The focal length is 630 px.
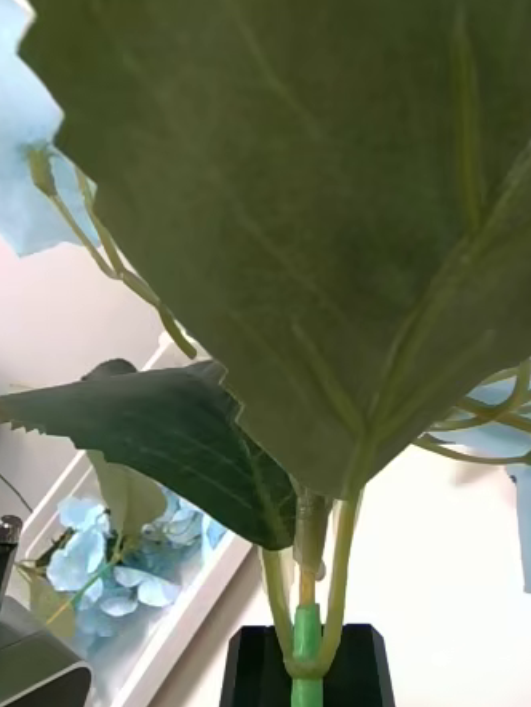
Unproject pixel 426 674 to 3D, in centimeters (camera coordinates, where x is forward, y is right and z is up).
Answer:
(36.0, 9.2, -18.3)

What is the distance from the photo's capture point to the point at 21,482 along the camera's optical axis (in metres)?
2.093

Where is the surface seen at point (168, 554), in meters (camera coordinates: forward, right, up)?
(0.599, -0.090, -0.188)

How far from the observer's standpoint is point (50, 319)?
2.096 meters

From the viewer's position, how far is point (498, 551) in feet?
1.236

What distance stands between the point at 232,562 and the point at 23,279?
1.741 m

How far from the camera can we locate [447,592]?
385 millimetres

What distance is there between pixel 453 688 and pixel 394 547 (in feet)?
0.362

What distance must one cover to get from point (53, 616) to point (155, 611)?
89 mm

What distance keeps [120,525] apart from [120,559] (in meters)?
0.033

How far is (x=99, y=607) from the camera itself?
0.580 metres

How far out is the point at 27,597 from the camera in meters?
0.678

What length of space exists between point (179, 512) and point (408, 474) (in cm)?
21.3

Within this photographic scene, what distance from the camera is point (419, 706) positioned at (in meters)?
0.350

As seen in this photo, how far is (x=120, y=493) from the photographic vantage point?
0.577m

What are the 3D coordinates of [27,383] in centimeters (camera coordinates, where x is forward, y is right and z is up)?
(208.3, -77.1, -9.5)

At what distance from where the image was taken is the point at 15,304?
2043 millimetres

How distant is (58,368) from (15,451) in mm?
300
